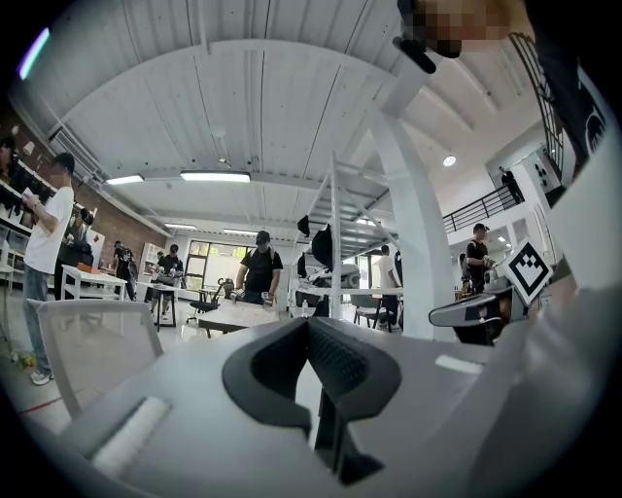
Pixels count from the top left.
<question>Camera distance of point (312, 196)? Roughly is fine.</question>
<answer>From the lens, point (312, 196) is about 3.2 m away.</answer>
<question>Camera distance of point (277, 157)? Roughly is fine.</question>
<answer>From the lens, point (277, 157) is about 2.1 m away.</answer>
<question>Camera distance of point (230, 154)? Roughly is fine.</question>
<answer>From the lens, point (230, 154) is about 2.0 m away.</answer>
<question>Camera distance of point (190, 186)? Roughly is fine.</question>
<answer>From the lens, point (190, 186) is about 2.7 m away.</answer>
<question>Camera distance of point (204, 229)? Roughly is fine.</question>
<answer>From the lens, point (204, 229) is about 4.5 m away.</answer>
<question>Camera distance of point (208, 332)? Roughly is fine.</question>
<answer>From the lens, point (208, 332) is about 1.1 m away.</answer>
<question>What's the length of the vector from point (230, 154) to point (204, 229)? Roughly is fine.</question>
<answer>Taking depth into account, point (230, 154) and point (204, 229) are 3.5 m apart.</answer>
